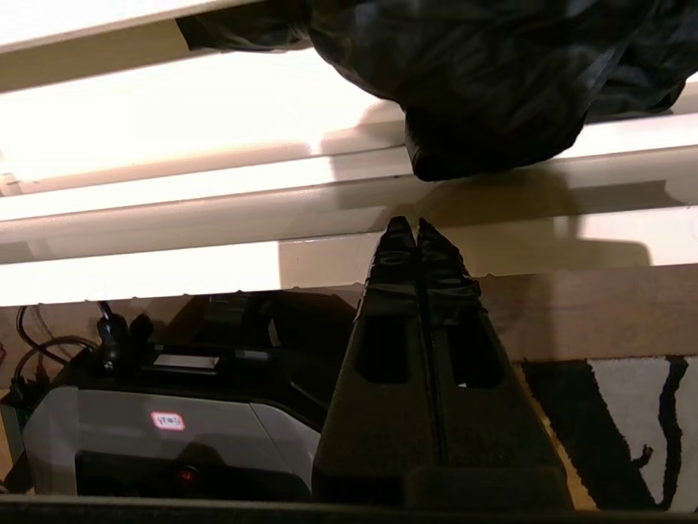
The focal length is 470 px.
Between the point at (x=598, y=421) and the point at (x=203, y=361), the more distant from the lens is the point at (x=598, y=421).
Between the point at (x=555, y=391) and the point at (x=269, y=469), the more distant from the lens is the point at (x=555, y=391).
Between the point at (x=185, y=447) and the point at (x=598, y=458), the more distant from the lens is the point at (x=598, y=458).
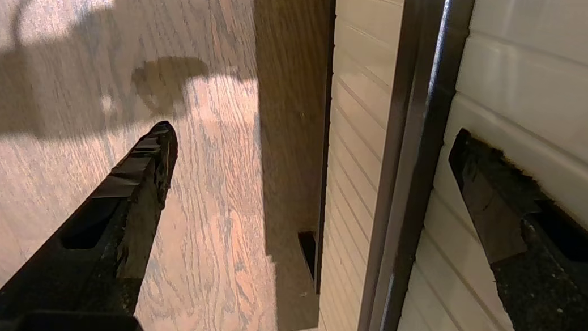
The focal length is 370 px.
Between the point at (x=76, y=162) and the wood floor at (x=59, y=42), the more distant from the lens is the point at (x=76, y=162).
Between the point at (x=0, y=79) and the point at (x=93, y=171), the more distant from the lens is the point at (x=93, y=171).
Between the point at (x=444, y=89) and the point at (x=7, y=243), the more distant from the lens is the point at (x=7, y=243).
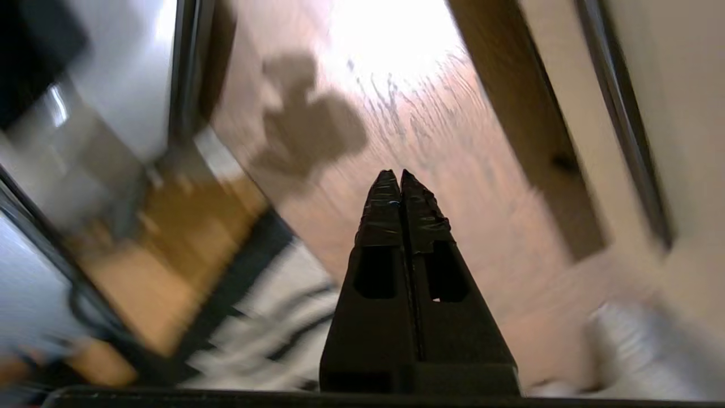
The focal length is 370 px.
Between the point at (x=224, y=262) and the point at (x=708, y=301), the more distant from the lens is the point at (x=224, y=262).
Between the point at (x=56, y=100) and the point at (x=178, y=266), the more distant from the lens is the point at (x=178, y=266).
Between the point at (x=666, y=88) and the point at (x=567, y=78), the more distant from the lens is the point at (x=567, y=78).
